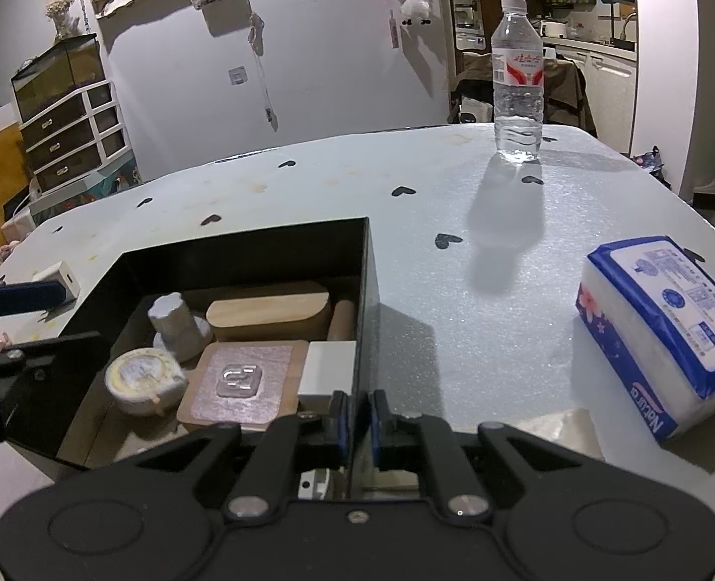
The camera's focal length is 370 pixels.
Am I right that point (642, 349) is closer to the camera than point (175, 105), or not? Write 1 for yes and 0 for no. 1
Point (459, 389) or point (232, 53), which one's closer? point (459, 389)
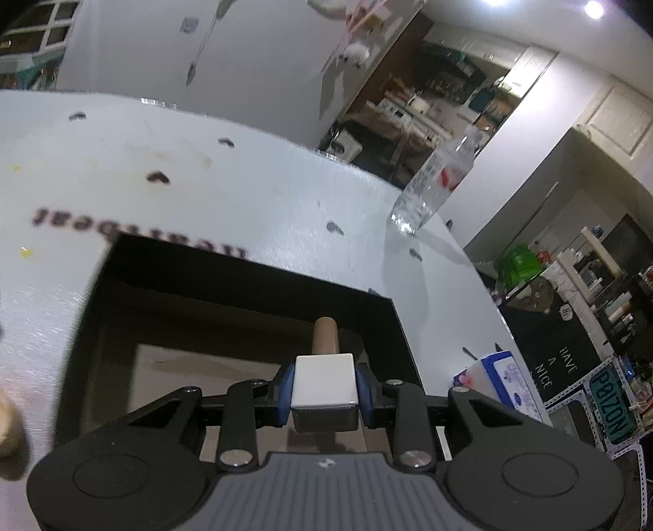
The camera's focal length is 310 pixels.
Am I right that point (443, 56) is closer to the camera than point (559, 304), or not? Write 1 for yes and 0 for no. 0
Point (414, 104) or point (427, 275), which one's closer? point (427, 275)
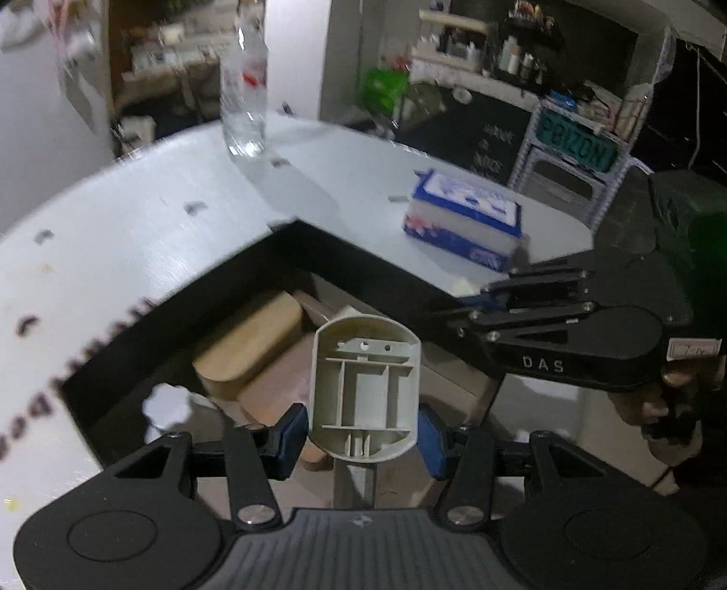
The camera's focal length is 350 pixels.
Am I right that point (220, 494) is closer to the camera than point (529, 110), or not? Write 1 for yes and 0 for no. 1
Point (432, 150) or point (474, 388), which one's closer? point (474, 388)
